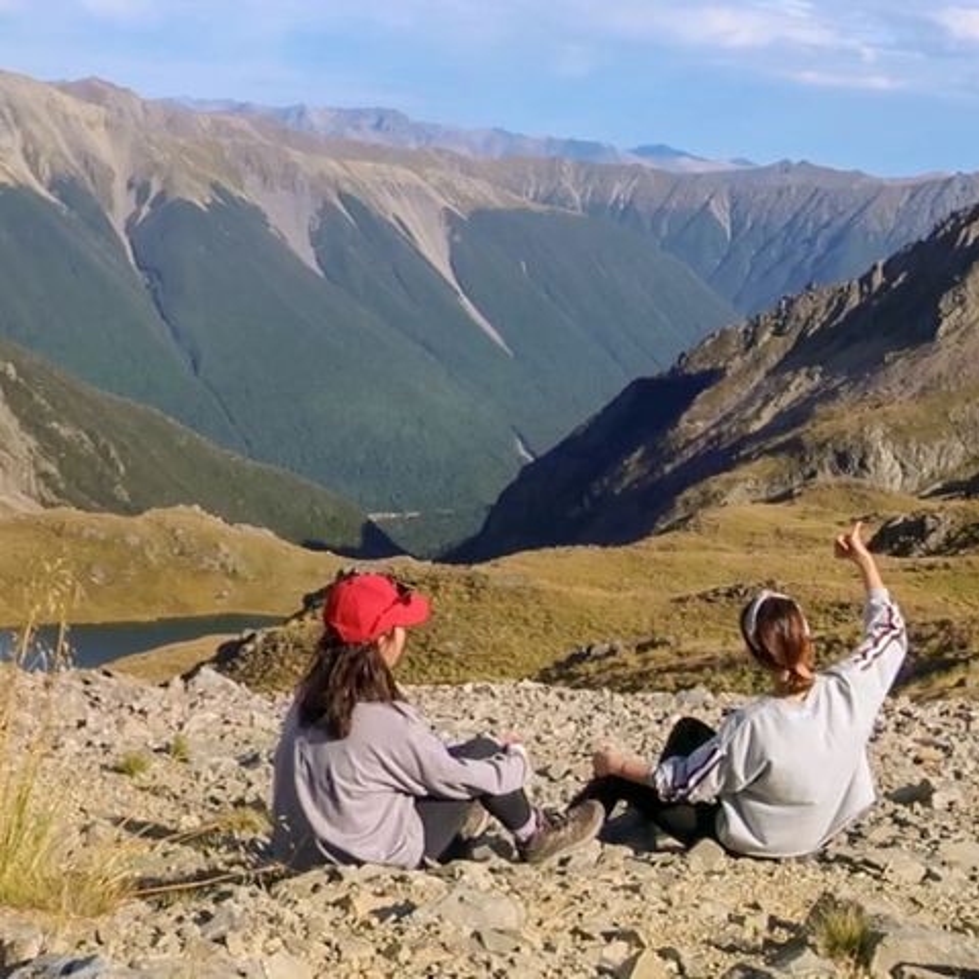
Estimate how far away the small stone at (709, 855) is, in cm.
1011.7
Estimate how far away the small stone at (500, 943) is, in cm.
798.8
